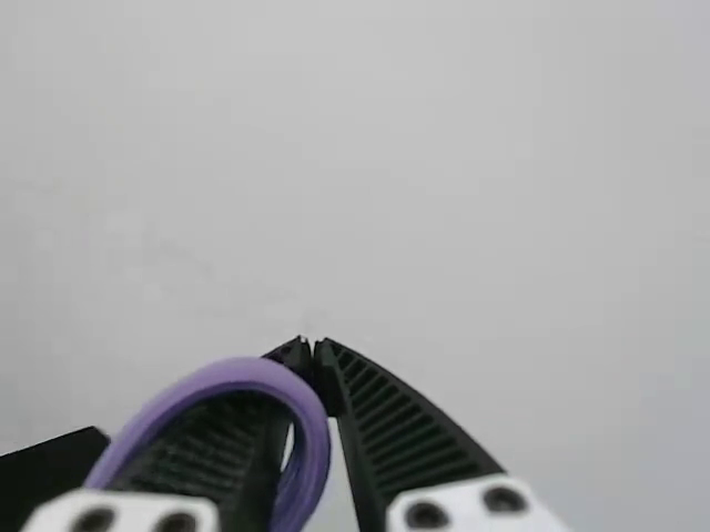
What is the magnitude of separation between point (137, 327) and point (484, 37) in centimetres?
50.5

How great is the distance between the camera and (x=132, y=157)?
2.010 ft

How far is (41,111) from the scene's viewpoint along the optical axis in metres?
0.673

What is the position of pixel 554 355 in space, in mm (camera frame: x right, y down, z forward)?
(176, 80, 430)

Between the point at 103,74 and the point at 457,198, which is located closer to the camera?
the point at 457,198

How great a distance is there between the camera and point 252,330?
554mm

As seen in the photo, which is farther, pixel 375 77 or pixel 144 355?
pixel 144 355

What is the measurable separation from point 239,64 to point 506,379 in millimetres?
424

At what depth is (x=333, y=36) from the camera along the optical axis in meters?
0.500

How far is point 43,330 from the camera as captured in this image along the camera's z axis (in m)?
0.692

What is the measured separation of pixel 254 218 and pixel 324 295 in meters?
0.117

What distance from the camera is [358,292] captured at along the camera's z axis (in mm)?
502

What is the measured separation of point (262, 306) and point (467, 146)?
0.887 feet

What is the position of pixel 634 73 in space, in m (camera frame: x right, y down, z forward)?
(0.221, -0.145, 0.389)

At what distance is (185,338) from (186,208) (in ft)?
0.501

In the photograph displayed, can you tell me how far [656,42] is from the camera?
38.0 centimetres

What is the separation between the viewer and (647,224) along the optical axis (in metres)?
0.394

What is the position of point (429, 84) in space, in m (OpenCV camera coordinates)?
(0.075, -0.162, 0.461)

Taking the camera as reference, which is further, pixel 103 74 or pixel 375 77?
pixel 103 74

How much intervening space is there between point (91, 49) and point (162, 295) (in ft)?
1.069

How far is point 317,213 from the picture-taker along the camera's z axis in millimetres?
517
